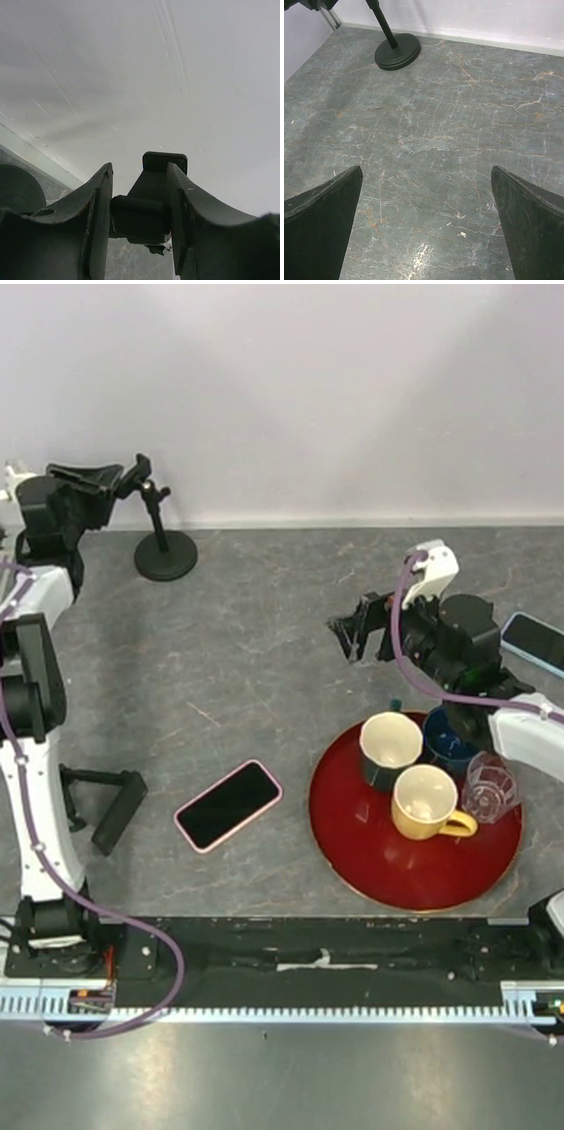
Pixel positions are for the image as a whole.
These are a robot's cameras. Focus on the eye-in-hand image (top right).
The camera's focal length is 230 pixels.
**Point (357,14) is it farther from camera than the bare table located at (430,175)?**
Yes.

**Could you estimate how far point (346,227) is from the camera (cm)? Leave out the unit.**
12.4

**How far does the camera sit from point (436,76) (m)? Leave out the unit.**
0.464

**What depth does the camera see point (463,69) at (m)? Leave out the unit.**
0.451

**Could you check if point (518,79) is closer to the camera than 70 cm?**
Yes.

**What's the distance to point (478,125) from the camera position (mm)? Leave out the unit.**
376

